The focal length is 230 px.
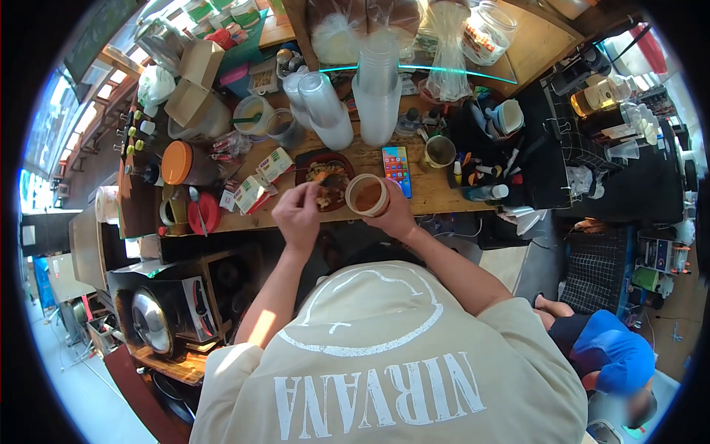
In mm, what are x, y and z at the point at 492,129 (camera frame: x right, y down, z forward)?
(307, -245, 457)

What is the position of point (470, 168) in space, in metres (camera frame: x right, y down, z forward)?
(0.286, -0.169, 0.569)

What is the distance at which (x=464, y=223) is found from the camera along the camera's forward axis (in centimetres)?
115.9

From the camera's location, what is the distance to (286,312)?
384mm

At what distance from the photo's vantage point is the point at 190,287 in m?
0.701

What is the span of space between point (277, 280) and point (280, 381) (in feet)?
0.722

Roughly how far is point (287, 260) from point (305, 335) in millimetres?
176

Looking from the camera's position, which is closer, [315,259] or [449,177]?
[449,177]

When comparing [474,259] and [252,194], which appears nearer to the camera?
[252,194]

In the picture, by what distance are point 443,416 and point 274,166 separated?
667 millimetres

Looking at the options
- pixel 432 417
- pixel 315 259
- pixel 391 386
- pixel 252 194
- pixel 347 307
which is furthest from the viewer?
pixel 315 259

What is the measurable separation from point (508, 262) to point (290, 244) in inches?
63.17

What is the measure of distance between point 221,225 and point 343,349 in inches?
24.62

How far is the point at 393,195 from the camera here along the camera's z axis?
49.7cm

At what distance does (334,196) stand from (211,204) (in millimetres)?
403

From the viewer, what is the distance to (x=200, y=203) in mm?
591

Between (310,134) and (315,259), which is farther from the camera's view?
(315,259)

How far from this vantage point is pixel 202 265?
0.777m

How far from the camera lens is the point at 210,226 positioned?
0.604 m

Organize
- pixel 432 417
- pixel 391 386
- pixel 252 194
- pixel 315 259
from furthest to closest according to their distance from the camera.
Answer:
pixel 315 259 → pixel 252 194 → pixel 391 386 → pixel 432 417

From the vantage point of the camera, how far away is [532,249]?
4.664ft

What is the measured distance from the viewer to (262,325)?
347mm

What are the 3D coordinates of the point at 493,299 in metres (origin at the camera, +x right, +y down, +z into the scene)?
(0.227, 0.126, 0.350)
